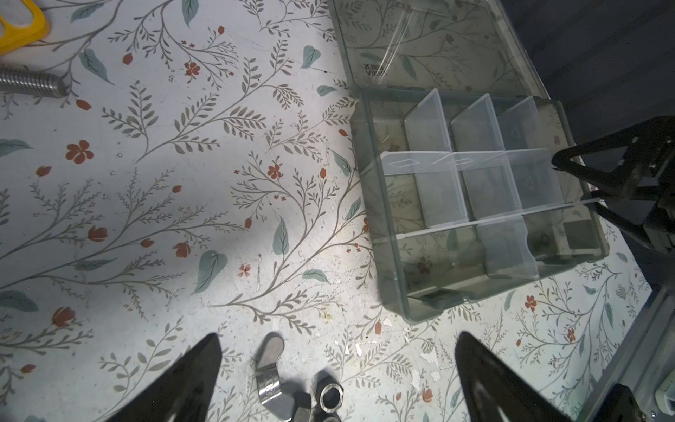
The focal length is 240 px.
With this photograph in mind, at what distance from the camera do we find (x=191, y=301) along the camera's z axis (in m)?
0.18

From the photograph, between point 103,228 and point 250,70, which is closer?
point 103,228

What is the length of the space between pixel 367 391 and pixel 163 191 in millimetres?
238

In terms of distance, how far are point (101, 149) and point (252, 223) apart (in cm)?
12.4

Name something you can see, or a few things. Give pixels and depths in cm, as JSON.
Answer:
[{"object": "silver wing nut", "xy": [268, 369], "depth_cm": 18.1}]

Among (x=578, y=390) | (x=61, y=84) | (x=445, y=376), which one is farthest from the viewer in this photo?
(x=578, y=390)

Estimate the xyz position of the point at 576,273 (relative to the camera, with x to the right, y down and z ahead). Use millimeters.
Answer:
(340, 83, 337)

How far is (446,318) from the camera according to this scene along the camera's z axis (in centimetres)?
25.5

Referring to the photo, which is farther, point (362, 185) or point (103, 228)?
point (362, 185)

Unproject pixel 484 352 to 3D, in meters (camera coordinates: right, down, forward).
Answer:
(0.050, 0.045, 0.081)

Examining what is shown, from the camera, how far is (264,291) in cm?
20.2

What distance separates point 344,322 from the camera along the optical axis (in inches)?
8.62

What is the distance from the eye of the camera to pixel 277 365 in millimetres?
195

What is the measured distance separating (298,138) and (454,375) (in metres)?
0.28

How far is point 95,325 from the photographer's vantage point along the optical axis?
0.536 feet

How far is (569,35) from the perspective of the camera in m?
0.39

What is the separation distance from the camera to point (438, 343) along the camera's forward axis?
9.72 inches

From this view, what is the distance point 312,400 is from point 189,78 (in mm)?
284
